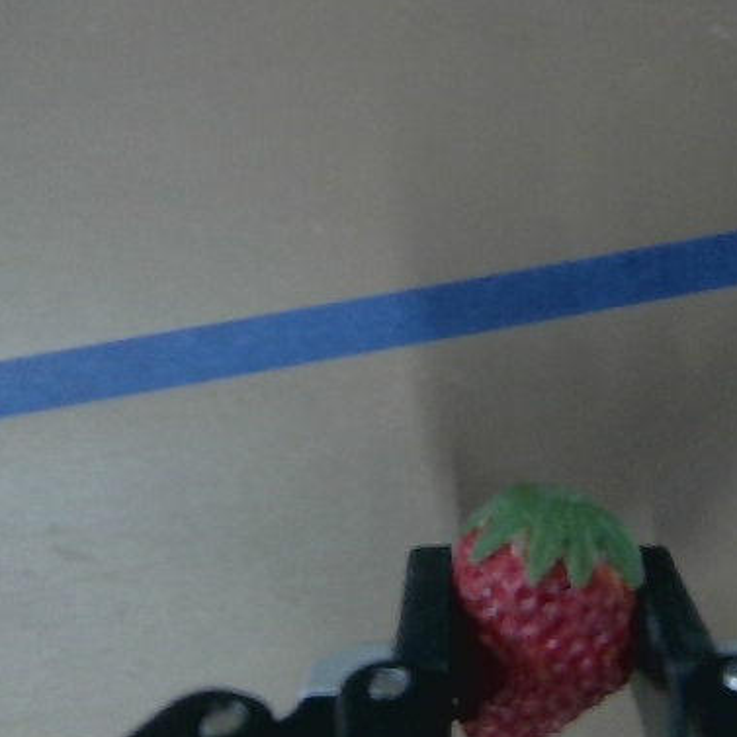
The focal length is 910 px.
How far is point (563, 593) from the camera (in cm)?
13.1
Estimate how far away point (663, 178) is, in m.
0.16
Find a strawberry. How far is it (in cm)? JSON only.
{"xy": [548, 567], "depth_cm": 13.2}
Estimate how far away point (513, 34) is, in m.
0.16
